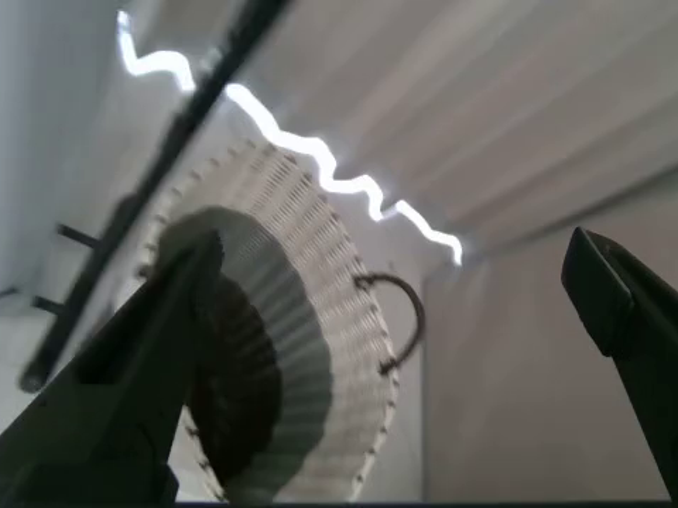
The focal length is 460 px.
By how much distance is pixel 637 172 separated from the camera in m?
1.230

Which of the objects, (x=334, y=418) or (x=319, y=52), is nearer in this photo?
(x=334, y=418)

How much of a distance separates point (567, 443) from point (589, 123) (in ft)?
2.575

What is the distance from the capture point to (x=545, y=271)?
1224mm

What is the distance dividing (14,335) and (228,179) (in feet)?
1.532

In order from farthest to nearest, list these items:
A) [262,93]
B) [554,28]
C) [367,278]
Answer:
[262,93] > [554,28] > [367,278]

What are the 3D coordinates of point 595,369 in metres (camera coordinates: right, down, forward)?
(0.582, 0.261, 1.007)

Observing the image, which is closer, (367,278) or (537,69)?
(367,278)

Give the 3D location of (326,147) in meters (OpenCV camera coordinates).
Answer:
(-0.035, -0.321, 1.384)

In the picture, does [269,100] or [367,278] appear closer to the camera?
[367,278]

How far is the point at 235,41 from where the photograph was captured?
1.324ft

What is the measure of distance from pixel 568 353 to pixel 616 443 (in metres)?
0.224

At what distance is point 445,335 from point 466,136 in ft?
1.963

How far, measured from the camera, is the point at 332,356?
75.8 cm

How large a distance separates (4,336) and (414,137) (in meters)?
1.031

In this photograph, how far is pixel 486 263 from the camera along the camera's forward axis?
1414 mm

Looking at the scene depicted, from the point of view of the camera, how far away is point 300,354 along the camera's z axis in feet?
2.700

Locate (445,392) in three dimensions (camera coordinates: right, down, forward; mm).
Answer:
(308, 402, 1308)

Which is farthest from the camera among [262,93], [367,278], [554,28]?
[262,93]

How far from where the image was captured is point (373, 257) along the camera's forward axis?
4.803ft

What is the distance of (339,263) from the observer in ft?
2.331

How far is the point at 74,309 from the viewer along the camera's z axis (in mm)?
830

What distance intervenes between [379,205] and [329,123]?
0.357 meters
